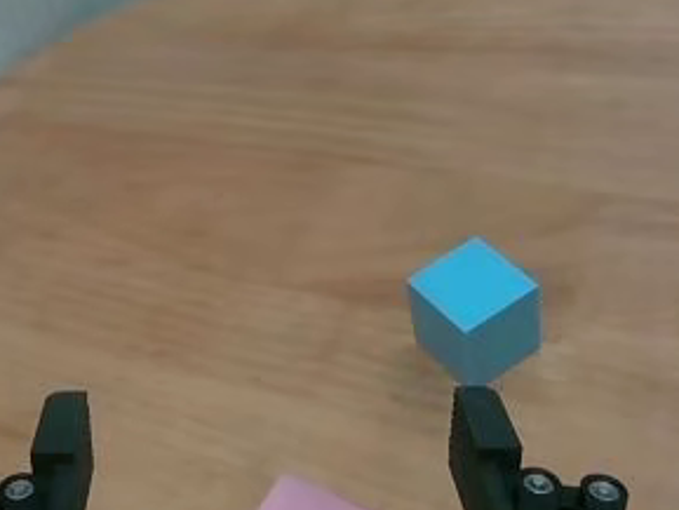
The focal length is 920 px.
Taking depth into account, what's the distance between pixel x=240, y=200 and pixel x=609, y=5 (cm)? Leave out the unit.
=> 20.7
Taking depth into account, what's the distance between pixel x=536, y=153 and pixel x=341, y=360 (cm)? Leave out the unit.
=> 12.7
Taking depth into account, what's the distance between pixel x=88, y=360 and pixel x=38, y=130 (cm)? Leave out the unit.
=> 16.8
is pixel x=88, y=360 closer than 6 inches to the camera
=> No
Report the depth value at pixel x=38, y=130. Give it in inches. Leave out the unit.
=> 18.2
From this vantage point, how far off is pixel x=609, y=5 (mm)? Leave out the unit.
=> 457
